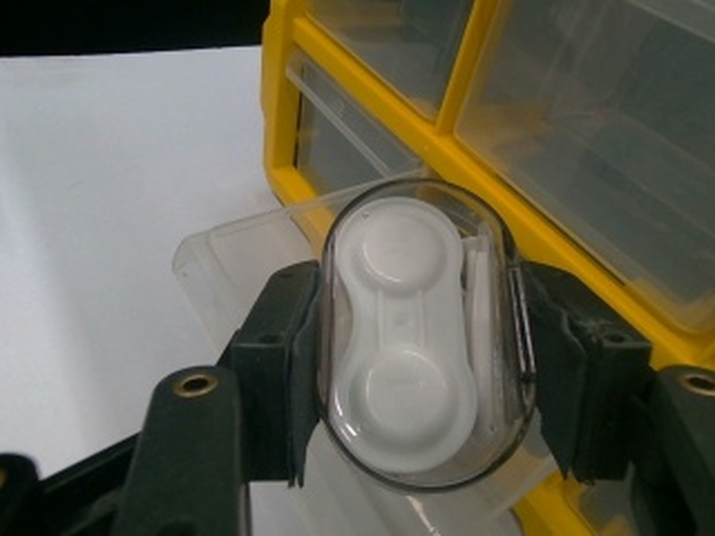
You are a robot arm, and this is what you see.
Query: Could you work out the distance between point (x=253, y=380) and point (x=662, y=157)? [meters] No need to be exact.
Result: Around 0.12 meters.
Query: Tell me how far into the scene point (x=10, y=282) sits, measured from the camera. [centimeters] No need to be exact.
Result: About 26 centimeters from the camera.
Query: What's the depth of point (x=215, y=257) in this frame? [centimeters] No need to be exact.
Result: 15 centimeters, roughly.
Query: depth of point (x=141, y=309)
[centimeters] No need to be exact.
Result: The depth is 26 centimeters.
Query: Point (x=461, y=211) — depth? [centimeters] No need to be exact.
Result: It's about 9 centimeters away.
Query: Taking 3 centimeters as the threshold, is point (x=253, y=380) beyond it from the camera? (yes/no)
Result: yes
